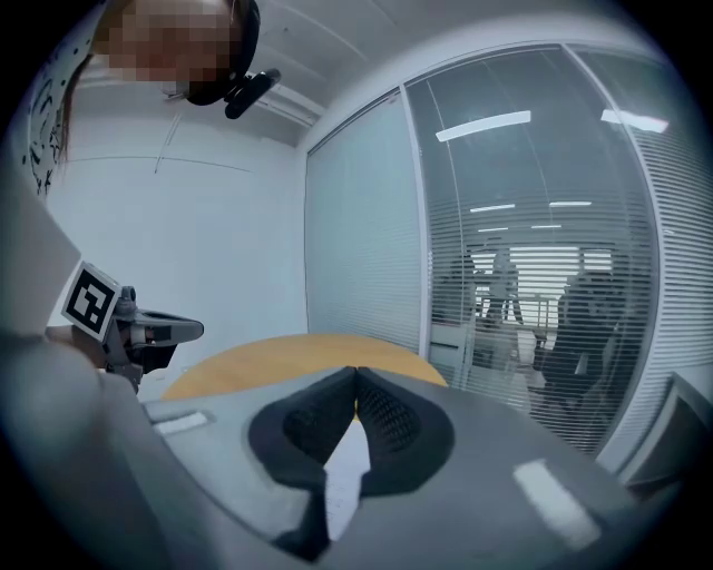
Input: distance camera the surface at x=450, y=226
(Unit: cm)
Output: Roughly 68.4cm.
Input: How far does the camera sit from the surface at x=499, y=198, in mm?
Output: About 528mm.
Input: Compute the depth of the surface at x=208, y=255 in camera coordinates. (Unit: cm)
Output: About 107.1cm from the camera.
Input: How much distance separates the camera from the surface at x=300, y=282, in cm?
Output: Its depth is about 149.6cm.
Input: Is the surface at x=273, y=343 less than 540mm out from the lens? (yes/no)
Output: No
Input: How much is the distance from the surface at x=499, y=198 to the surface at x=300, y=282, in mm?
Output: 1514mm or so.
